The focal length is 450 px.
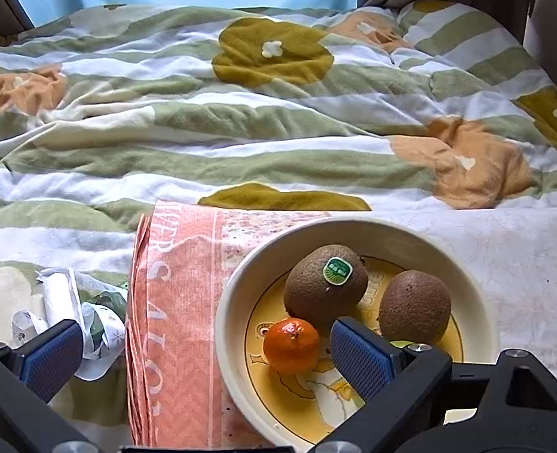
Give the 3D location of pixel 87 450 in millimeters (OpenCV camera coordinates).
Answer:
(-29, 36, 59)

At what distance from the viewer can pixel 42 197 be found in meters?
0.682

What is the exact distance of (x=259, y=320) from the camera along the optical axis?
316 mm

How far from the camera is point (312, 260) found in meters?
0.311

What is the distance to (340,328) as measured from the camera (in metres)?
0.139

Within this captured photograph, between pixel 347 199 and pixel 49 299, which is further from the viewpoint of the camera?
pixel 347 199

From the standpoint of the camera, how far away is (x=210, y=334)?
0.315 m

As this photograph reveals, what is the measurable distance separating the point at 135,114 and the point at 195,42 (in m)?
0.300

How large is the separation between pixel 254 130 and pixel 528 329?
1.913 feet

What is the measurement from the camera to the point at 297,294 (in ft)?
0.987

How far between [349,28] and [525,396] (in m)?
1.142

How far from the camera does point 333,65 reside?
860mm

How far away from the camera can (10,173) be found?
70.9 centimetres

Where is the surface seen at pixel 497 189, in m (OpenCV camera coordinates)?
(0.387, -0.063, 0.713)

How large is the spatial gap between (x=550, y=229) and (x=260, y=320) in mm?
319

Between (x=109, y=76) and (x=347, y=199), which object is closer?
(x=347, y=199)

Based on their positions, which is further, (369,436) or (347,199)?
(347,199)

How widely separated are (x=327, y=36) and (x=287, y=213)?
2.066 ft

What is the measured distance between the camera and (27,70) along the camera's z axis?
0.893 metres

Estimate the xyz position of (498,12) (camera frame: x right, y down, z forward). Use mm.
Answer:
(779, -711, 1261)

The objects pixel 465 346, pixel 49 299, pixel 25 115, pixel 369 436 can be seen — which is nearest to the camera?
pixel 369 436

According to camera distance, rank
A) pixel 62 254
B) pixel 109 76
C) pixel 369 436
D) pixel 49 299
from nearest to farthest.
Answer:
pixel 369 436
pixel 49 299
pixel 62 254
pixel 109 76

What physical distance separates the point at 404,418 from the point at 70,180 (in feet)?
2.446
